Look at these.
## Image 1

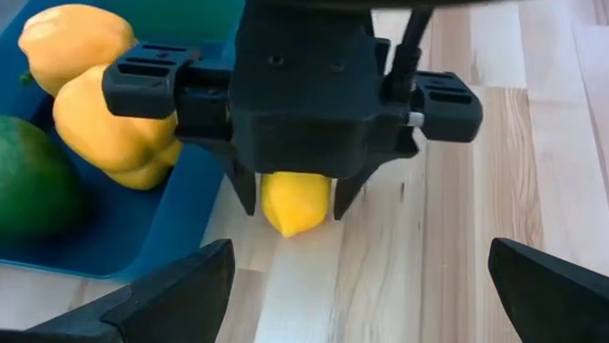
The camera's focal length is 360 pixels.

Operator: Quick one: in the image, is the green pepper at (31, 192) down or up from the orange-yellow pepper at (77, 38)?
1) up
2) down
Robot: 2)
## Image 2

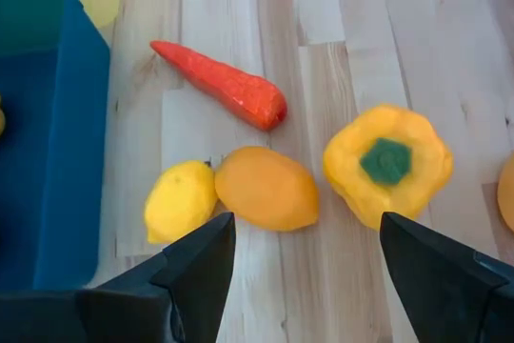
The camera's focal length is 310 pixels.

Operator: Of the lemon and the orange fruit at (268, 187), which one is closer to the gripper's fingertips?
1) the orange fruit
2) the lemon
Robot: 1)
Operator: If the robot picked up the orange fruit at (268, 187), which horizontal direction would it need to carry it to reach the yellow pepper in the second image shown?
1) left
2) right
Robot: 2)
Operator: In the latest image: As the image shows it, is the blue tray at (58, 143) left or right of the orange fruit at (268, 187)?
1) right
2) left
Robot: 2)
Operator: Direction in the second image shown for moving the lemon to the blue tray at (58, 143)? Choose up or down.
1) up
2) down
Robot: 1)
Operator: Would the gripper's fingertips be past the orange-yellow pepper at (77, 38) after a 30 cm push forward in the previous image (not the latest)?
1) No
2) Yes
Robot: 2)
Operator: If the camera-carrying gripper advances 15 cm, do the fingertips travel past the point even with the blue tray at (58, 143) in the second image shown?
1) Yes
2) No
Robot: 1)
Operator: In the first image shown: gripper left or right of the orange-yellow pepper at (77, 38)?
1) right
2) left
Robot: 1)
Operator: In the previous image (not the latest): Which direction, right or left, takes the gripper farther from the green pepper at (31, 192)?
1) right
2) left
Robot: 1)
